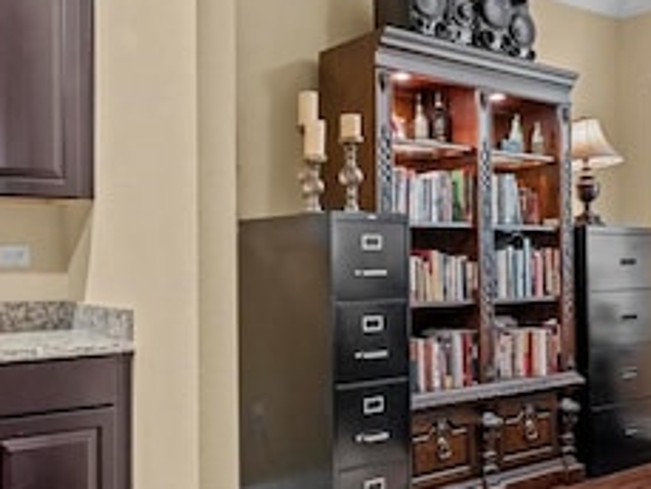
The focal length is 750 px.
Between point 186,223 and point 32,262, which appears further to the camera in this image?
point 32,262

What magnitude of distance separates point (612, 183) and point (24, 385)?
13.7 feet

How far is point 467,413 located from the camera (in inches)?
140

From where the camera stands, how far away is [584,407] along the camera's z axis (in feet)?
13.3

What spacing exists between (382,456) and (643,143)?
3.15 meters

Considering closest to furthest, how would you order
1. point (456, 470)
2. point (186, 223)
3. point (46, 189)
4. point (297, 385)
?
point (186, 223), point (46, 189), point (297, 385), point (456, 470)

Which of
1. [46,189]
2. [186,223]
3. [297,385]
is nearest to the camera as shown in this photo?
[186,223]

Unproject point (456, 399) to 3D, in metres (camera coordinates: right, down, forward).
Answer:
(0.57, 0.70, 3.47)

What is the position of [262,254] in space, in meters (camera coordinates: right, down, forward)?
(-0.28, 0.04, 3.11)

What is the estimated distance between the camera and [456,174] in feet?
12.3

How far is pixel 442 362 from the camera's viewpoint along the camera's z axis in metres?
3.49

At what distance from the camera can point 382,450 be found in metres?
2.92

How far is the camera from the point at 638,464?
425 cm

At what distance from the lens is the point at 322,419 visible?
2.83 meters

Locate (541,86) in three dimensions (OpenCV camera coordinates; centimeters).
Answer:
(107, -80, 394)

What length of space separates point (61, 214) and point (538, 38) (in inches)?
126

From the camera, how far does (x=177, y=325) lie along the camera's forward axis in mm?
2077

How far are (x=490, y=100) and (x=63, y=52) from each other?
2.17m

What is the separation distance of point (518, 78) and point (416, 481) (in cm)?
201

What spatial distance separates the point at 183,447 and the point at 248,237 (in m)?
1.28

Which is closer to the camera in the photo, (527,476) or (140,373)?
(140,373)

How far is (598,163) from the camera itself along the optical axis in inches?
169

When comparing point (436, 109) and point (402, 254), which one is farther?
point (436, 109)
